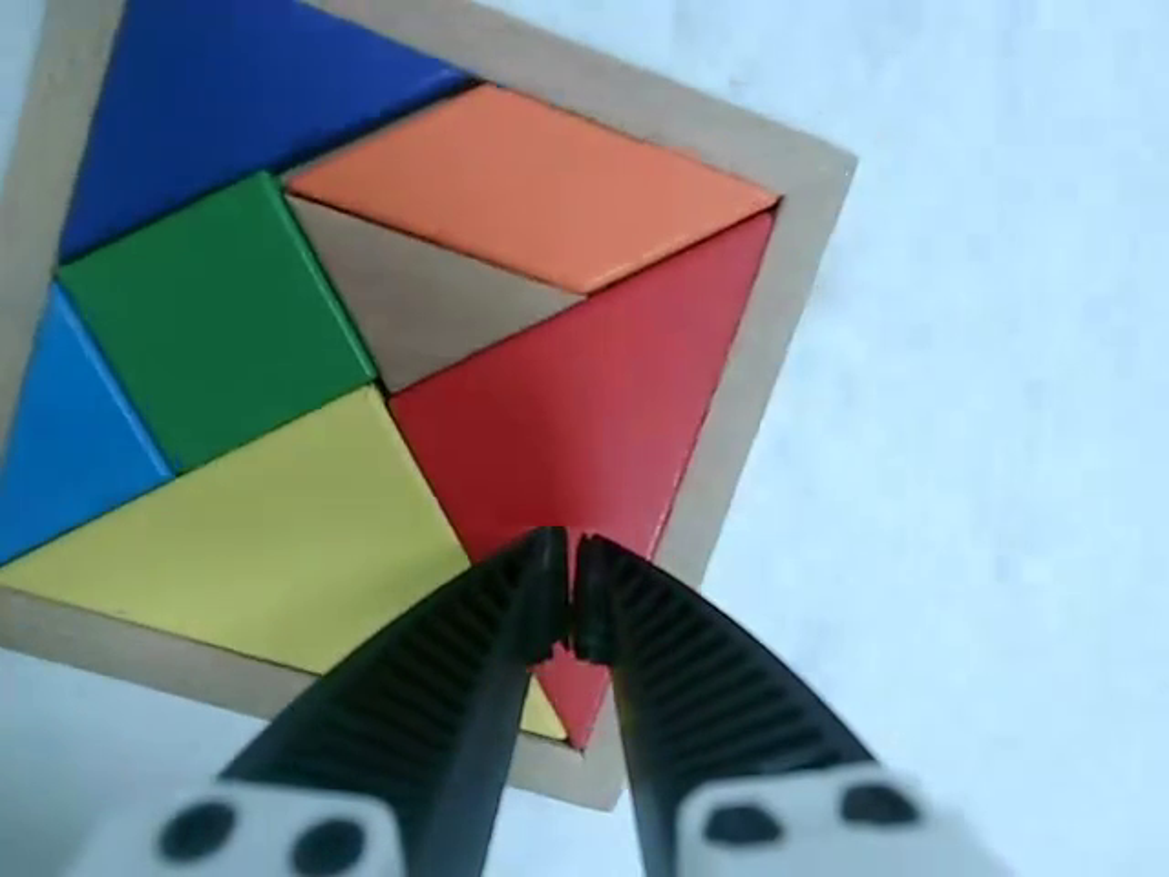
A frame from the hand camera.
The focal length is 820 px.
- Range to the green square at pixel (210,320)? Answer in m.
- Approximately 0.126 m
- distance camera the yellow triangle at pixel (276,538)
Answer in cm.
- Approximately 13.6 cm
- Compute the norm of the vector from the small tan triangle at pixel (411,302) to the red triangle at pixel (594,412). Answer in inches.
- Approximately 1.3 in
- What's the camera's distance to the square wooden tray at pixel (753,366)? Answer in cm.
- Approximately 13.7 cm
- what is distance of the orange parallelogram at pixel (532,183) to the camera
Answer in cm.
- Approximately 12.7 cm
